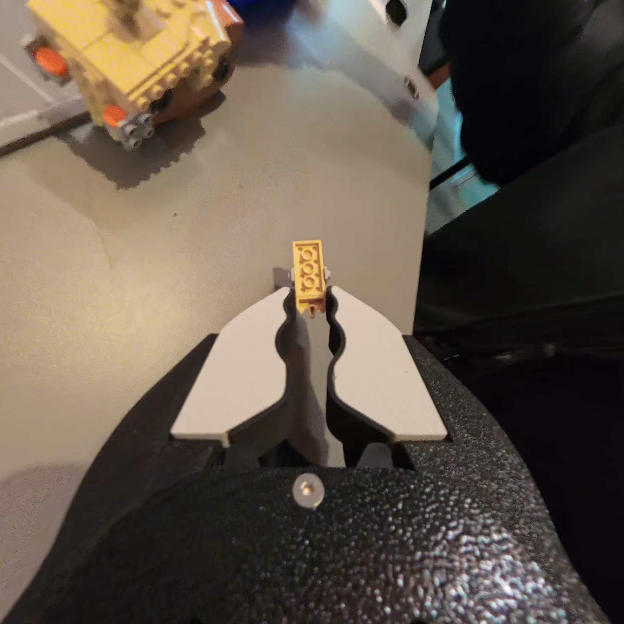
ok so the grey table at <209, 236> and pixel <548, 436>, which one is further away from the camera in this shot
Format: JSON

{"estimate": "pixel <548, 436>"}

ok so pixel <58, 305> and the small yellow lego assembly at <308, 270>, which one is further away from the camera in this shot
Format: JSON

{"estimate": "small yellow lego assembly at <308, 270>"}

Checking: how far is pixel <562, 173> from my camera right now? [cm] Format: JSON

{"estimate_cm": 24.1}

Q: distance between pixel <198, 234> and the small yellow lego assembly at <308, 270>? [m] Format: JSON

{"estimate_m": 0.063}

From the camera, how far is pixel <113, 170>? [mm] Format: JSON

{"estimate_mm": 125}

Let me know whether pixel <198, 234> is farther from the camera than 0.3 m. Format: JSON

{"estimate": false}

